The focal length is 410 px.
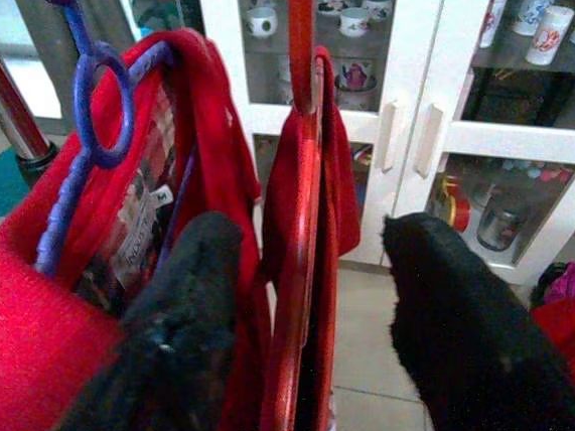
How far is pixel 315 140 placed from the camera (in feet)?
0.44

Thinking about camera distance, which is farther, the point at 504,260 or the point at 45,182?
the point at 504,260

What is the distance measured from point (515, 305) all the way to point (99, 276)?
132 millimetres

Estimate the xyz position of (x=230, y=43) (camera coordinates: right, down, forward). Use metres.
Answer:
(-0.096, -0.288, 0.668)

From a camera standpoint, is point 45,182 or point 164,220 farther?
point 164,220

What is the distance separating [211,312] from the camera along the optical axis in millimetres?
69

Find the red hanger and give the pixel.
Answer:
(301, 88)

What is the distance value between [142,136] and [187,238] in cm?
10.3

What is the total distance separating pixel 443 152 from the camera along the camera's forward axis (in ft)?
2.53

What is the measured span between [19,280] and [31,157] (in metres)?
0.22

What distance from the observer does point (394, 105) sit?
2.250 ft

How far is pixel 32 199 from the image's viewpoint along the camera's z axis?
120mm

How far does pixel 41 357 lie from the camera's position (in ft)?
0.30

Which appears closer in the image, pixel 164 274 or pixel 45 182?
pixel 164 274

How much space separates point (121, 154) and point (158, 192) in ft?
0.19

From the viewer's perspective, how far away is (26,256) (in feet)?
0.36

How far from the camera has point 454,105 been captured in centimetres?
67.2

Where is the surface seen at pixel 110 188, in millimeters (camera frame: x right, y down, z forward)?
(-67, -10, 151)
